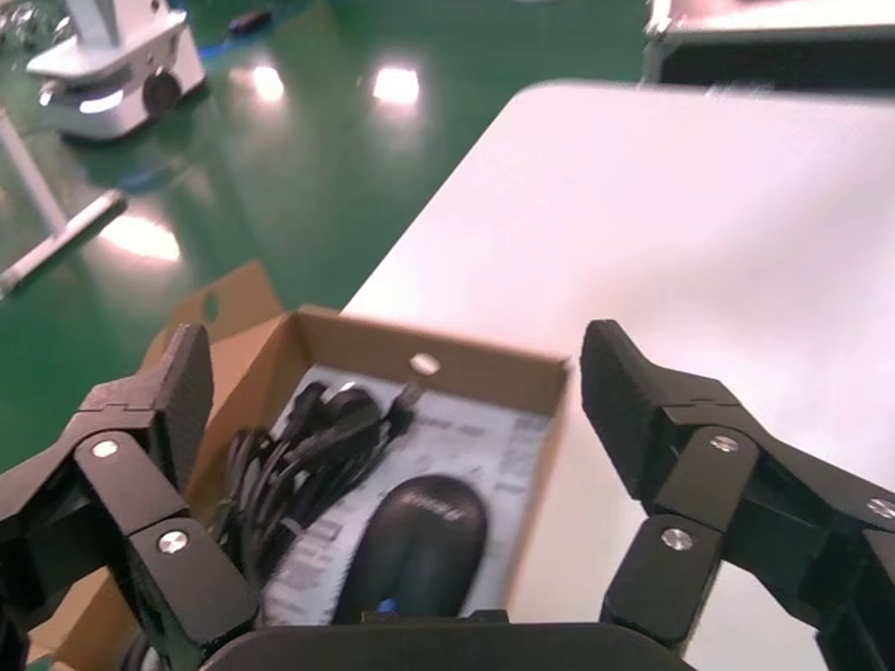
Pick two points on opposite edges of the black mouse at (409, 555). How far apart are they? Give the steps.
Real size ≈ 5.6 cm
Opposite edges: (360, 539), (473, 577)
Size in pixels = sqrt((473 - 360)^2 + (577 - 539)^2) = 119 px
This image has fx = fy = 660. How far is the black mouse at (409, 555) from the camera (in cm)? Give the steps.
Distance from the camera = focal length * real size / size in pixels = 660 * 5.6 / 119 = 31.1 cm
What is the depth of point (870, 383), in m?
0.365
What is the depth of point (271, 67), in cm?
271.0
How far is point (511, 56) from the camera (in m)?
2.555
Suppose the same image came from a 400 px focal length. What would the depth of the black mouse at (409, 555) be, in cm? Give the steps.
Distance from the camera = focal length * real size / size in pixels = 400 * 5.6 / 119 = 18.8 cm
